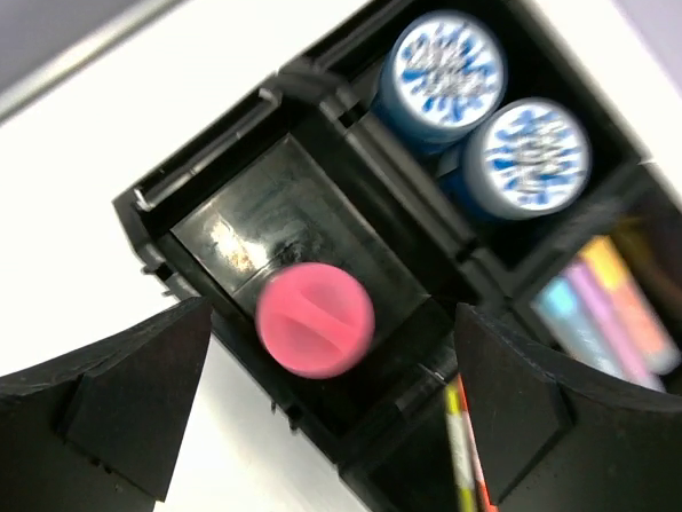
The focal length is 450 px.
Compute the depth of the spot at (x=372, y=69) in camera coordinates. Reply in plain English.
Answer:
It's 303 millimeters away.
distance from camera to the spot at (x=587, y=97)? Reply in plain English.
Answer:
Maybe 245 millimeters.
Need depth of the spot at (x=47, y=198) from the camera. Reply in plain English.
Answer:
Roughly 273 millimeters.
distance camera the spot at (x=292, y=221)
Reply in plain English.
Answer:
Its depth is about 291 millimeters.
nearer the camera? the spot at (x=550, y=230) or the spot at (x=644, y=269)
Reply in plain English.
Answer:
The spot at (x=550, y=230) is closer to the camera.
